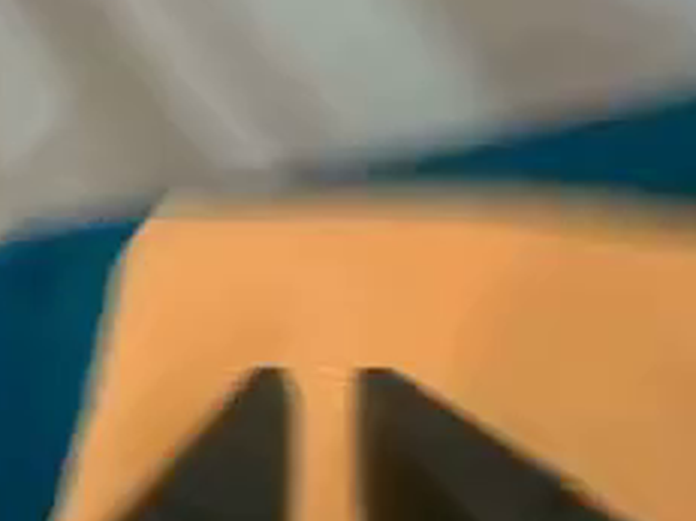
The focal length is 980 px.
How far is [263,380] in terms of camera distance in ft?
0.33

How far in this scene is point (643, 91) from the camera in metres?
0.21

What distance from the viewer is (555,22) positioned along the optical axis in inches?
8.55

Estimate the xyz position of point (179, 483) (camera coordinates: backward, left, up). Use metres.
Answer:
(-0.074, 0.013, -0.017)

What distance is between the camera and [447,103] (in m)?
0.23

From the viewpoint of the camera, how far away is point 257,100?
246 millimetres

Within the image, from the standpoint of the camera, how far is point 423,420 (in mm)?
91

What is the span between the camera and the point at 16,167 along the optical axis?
278 millimetres

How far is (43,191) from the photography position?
0.27m

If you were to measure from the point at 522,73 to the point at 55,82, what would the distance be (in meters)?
0.13

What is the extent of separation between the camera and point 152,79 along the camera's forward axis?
259 mm

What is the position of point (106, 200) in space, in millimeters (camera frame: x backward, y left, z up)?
(-264, 67, 17)

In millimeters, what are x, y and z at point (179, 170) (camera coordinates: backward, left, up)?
(-255, 45, 24)
